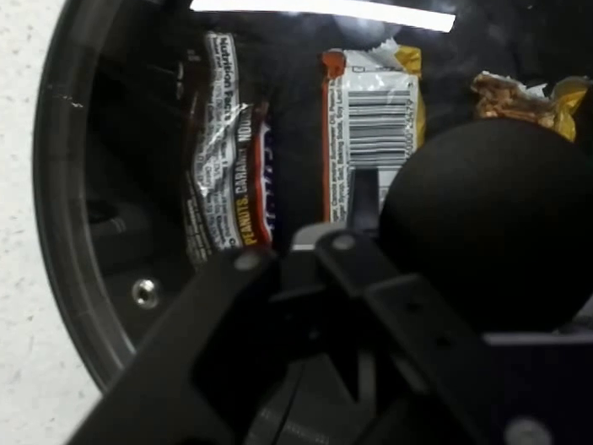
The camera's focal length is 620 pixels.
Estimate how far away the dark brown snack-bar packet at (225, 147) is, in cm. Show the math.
True size: about 3.6 cm
Edges: (183, 149), (270, 145)
Apparent size = sqrt((270 - 183)^2 + (149 - 145)^2) = 87 px
Depth = focal length * true size / apparent size = 620 * 3.6 / 87 = 25.7 cm
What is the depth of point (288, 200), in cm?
26.8
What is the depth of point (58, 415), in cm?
28.6
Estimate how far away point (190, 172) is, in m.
0.241
